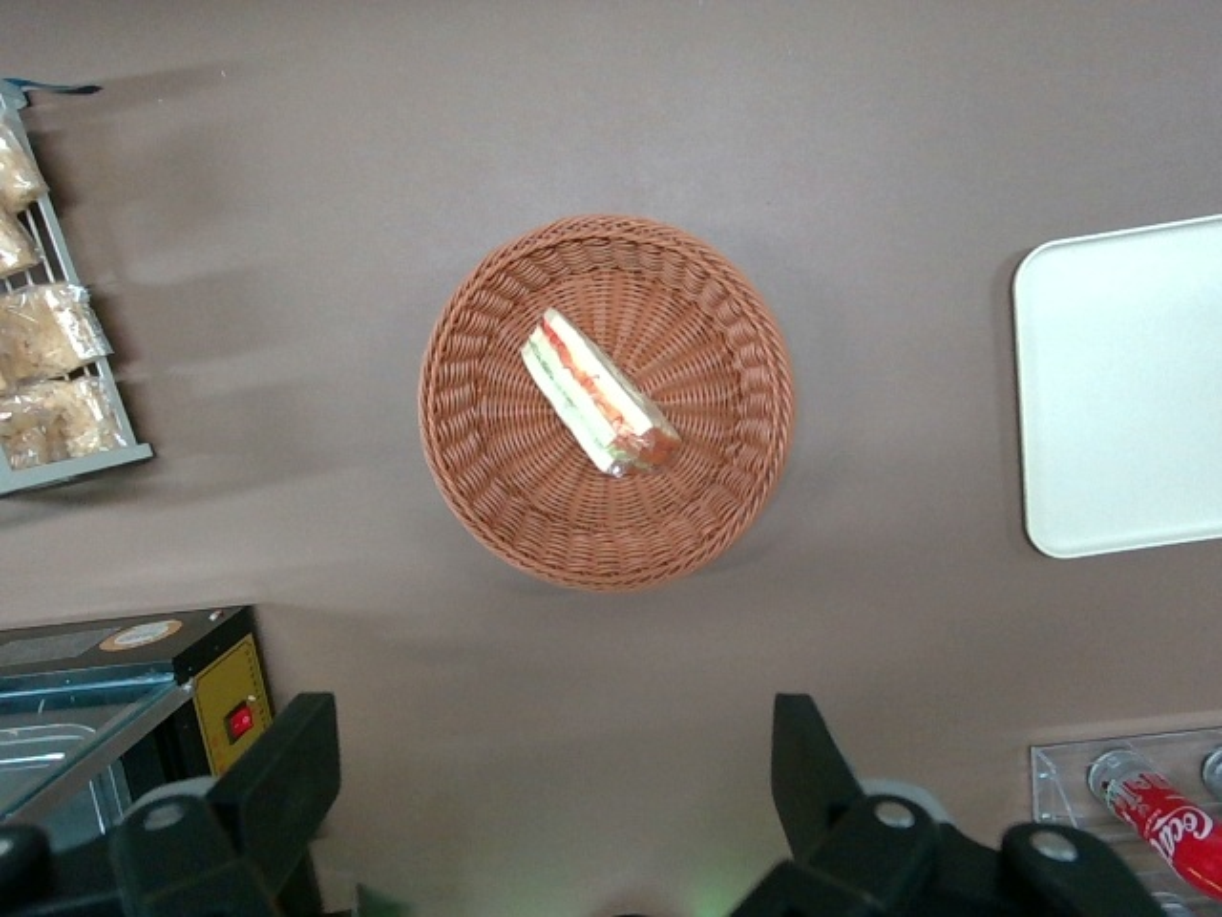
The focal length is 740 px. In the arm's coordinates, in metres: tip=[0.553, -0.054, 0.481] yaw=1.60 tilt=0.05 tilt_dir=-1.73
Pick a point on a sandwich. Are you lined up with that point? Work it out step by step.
Sandwich: pixel (594, 390)
Going straight down, the gripper lands at: (623, 461)
Error right in the picture ~ -0.022 m
Error up in the picture ~ 0.049 m
Picture right, in the arm's axes = (cos(yaw), sin(yaw)) = (cos(1.60), sin(1.60)) = (-0.029, 1.000)
Picture up, in the arm's axes = (-sin(yaw), cos(yaw)) = (-1.000, -0.029)
Move = error right * picture right + error up * picture up = -0.022 * (-0.029, 1.000) + 0.049 * (-1.000, -0.029) = (-0.048, -0.023) m
Target = tip + move = (0.553, -0.054) + (-0.048, -0.023) = (0.505, -0.077) m
Distance to move = sqrt((-0.048)**2 + (-0.023)**2) = 0.053 m
Lined up (within 0.02 m)? 0.053 >= 0.02, so no
